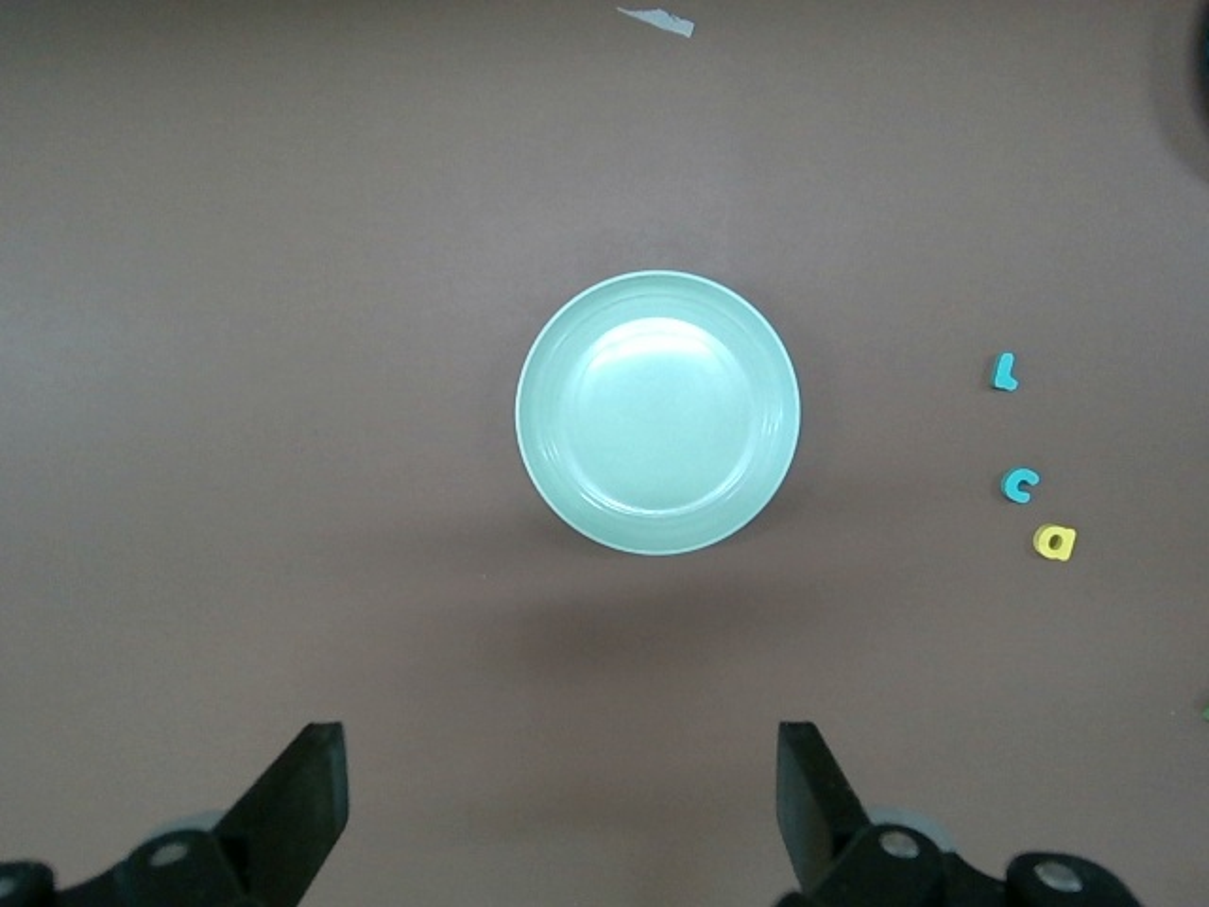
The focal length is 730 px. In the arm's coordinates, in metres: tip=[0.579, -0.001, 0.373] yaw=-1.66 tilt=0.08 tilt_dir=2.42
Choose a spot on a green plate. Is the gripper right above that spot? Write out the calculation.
Green plate: at (656, 395)
Spot straight below the gripper: (621, 469)
Gap right in the image ≈ 0.027 m
Gap up in the image ≈ 0.052 m
Image right, in the arm's axes = (cos(yaw), sin(yaw)) = (cos(-1.66), sin(-1.66)) = (-0.089, -0.996)
Image up, in the arm's axes = (-sin(yaw), cos(yaw)) = (0.996, -0.089)
Move = gap right × image right + gap up × image up = 0.027 × (-0.089, -0.996) + 0.052 × (0.996, -0.089) = (0.049, -0.032) m
New position = tip + move = (0.579, -0.001) + (0.049, -0.032) = (0.628, -0.033) m
Distance to move = √(0.049² + (-0.032)²) = 0.059 m
Lined up (within 0.02 m)? 0.059 ≥ 0.02, so no
